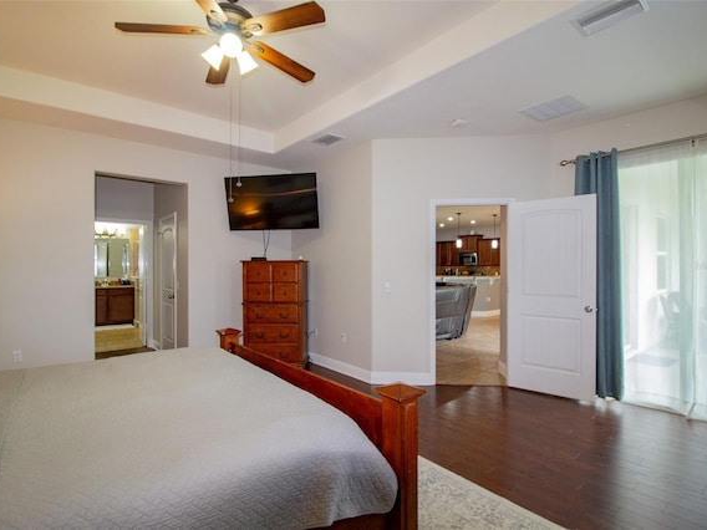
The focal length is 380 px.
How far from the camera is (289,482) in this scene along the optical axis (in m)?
1.21

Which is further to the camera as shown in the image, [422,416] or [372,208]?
[372,208]

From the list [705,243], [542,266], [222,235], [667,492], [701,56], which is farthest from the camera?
[222,235]

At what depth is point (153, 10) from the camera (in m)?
2.47

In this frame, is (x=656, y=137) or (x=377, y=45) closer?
(x=377, y=45)

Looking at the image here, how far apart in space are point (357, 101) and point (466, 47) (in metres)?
1.14

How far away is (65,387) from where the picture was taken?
5.96 ft

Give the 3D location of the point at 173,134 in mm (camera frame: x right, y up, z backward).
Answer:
(-1970, 1423, -4041)

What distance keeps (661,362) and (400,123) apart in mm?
3341

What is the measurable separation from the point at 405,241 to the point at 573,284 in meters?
1.74

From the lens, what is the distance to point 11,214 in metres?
3.54

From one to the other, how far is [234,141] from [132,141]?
1138mm

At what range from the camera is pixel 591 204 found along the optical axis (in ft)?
12.2

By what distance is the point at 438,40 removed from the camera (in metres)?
2.81

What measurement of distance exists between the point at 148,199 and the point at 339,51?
14.8 feet

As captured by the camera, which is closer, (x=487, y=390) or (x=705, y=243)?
(x=705, y=243)

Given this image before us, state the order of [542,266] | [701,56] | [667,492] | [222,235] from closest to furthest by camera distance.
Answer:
1. [667,492]
2. [701,56]
3. [542,266]
4. [222,235]

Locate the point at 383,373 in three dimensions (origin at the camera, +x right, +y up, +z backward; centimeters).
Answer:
(35, -125, -432)

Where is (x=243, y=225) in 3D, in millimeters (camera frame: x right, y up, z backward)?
(-1445, 513, -4864)

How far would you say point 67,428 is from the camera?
136 centimetres

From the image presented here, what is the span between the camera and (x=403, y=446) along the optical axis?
1485 mm

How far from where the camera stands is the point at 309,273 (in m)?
5.24

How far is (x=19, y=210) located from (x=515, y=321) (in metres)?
5.23
